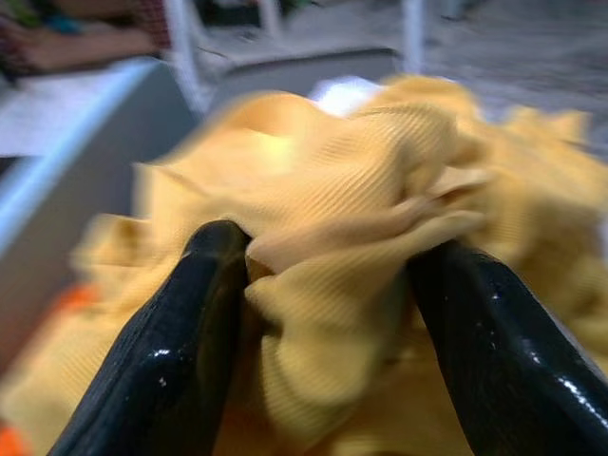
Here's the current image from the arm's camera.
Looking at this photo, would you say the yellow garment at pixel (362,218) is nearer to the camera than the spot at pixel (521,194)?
yes
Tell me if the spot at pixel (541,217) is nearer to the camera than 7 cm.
no
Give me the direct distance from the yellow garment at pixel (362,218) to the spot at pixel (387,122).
24 mm
